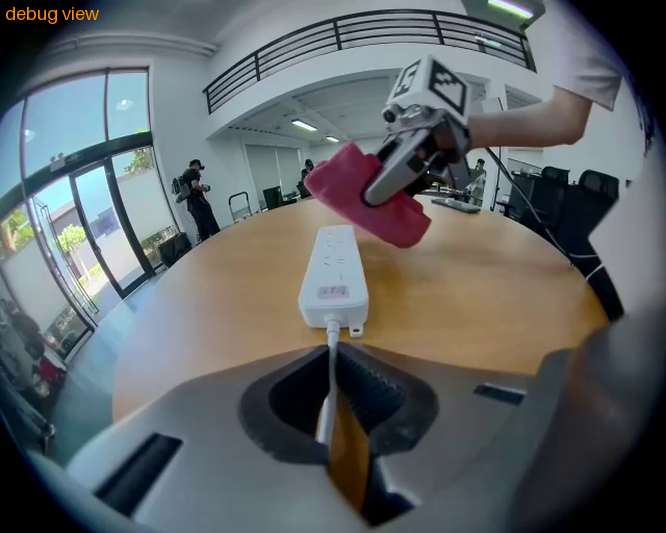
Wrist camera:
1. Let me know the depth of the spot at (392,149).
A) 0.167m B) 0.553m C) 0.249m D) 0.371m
A
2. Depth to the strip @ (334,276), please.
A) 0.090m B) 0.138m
B
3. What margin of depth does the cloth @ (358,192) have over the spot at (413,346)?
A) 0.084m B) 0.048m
B
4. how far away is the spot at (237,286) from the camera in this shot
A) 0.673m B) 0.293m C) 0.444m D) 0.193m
D
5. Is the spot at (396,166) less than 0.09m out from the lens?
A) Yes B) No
B
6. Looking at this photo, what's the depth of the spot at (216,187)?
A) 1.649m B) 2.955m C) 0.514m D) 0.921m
B
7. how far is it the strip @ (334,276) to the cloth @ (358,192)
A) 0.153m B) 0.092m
B
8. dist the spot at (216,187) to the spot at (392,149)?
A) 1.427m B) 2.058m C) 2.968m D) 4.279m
D
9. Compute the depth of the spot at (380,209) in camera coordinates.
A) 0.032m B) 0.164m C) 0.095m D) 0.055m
B
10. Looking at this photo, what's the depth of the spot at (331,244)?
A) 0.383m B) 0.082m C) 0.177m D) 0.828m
C
